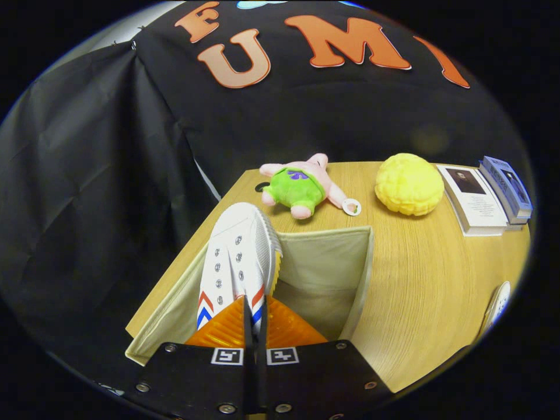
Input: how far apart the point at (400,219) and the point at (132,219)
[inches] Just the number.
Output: 35
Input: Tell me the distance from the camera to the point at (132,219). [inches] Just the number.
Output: 24
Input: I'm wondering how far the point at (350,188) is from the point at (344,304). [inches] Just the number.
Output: 14
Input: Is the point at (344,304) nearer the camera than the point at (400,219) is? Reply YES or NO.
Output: YES.
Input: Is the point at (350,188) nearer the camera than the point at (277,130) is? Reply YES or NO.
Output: YES.
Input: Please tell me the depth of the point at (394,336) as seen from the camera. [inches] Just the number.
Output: 7
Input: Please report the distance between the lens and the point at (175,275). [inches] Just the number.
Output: 16
